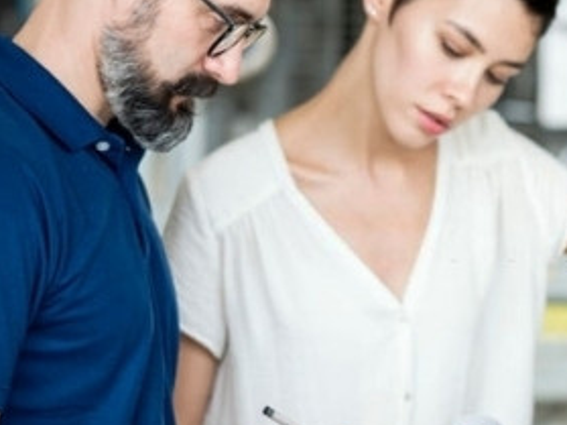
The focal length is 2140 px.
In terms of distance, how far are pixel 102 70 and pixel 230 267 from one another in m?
0.64

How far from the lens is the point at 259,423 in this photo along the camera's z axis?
296 centimetres

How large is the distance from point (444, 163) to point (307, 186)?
9.2 inches

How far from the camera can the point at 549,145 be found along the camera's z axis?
489cm

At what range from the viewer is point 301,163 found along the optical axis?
3.05 m

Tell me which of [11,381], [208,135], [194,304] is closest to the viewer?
[11,381]

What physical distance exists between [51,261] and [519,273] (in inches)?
40.1

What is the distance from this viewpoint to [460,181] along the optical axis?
10.2 ft

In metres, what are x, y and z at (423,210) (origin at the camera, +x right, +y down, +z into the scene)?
(0.20, 0.00, 3.08)

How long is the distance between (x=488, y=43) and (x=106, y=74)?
73cm

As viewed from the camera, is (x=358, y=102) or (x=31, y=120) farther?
(x=358, y=102)

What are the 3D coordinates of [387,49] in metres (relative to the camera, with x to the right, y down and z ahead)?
(0.14, -0.23, 2.98)

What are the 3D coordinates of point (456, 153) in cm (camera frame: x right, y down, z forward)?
(26, -9, 316)

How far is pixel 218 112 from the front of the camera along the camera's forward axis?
4.97 meters

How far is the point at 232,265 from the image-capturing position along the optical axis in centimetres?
294

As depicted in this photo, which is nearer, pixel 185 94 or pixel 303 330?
pixel 185 94

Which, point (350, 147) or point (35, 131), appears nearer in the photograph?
point (35, 131)

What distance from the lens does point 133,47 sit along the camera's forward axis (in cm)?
236

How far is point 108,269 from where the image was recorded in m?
2.30

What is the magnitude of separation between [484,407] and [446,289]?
18 centimetres

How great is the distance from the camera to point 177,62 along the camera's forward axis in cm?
237

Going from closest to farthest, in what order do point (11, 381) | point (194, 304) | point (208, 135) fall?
point (11, 381) → point (194, 304) → point (208, 135)

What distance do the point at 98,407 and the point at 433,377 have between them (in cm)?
78
